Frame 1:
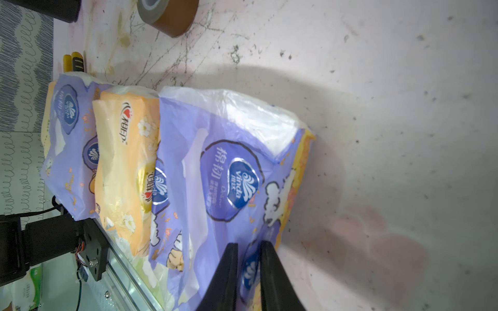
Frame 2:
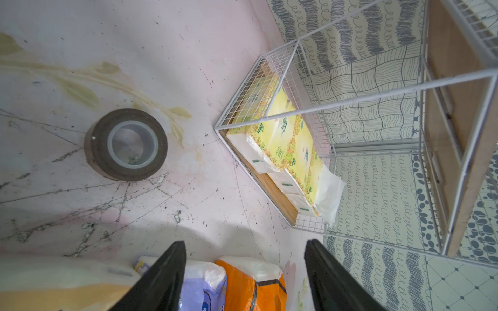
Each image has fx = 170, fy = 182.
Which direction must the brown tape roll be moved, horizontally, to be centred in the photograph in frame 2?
Right.
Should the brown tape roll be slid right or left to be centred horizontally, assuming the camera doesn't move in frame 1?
Right.
